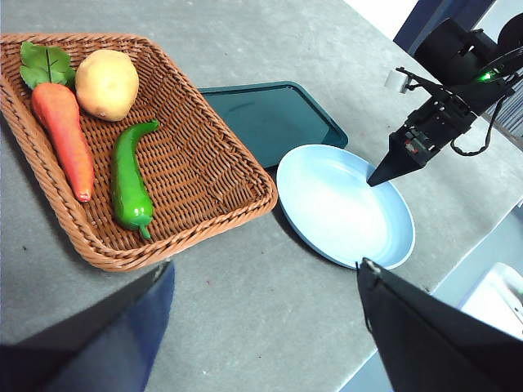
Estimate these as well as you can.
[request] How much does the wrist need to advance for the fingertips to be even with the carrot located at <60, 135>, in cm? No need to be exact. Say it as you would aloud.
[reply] twenty-three centimetres
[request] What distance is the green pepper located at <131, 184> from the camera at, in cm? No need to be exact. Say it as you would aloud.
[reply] thirty-four centimetres
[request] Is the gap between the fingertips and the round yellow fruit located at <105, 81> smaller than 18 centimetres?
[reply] nope
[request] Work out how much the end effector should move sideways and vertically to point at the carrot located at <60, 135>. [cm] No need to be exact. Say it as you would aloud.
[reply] nineteen centimetres to the left, zero centimetres up
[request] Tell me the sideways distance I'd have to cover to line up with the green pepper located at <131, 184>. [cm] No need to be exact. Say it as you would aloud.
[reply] thirteen centimetres to the left
